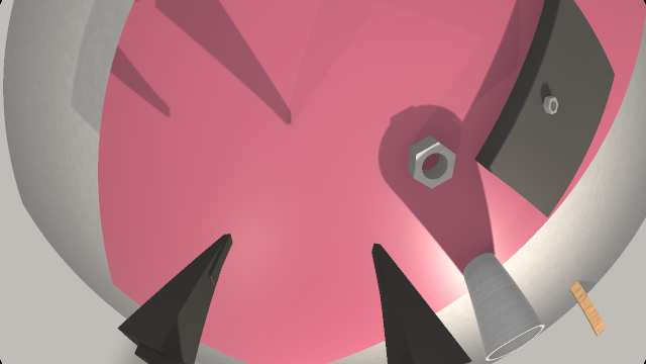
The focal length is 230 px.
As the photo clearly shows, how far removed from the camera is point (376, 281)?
0.24m

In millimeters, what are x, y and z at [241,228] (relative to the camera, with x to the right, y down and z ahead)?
(-81, 47, 214)

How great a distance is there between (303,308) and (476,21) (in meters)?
0.36

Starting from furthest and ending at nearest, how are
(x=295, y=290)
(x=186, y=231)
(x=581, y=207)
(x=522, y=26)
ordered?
1. (x=581, y=207)
2. (x=295, y=290)
3. (x=186, y=231)
4. (x=522, y=26)

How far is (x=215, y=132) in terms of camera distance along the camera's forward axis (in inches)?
6.70

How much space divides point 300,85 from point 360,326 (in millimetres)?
323

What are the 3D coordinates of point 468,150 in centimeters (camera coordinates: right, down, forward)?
(11.9, -2.6, 16.1)

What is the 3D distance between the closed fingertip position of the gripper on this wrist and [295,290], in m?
0.15

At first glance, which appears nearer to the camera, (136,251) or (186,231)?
(186,231)

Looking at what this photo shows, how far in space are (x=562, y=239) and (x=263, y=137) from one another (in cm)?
206.0

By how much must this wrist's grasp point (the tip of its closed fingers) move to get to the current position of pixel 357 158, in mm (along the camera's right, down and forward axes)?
(41, -58, 32)

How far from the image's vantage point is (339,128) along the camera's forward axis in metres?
0.16

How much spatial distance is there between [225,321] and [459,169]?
410 mm

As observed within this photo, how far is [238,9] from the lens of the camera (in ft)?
0.41

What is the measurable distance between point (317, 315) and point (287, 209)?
18.1 cm

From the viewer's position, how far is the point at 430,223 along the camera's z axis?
0.20 m

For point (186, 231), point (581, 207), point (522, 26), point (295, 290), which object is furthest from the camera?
point (581, 207)

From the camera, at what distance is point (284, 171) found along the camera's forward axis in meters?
0.18

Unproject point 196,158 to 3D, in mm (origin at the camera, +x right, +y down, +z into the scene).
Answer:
(-112, -21, 182)

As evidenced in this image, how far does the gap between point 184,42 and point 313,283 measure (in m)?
0.27

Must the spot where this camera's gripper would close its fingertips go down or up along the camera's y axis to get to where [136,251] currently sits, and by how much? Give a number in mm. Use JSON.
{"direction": "down", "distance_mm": 71}

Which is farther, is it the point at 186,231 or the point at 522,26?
the point at 186,231

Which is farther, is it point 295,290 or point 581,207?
point 581,207

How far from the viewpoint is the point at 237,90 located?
0.506 ft

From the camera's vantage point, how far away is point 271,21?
13.0 cm

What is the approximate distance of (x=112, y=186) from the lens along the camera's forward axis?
0.685 ft

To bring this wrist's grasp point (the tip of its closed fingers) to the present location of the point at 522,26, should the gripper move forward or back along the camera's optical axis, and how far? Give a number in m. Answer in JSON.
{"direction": "back", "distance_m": 0.035}
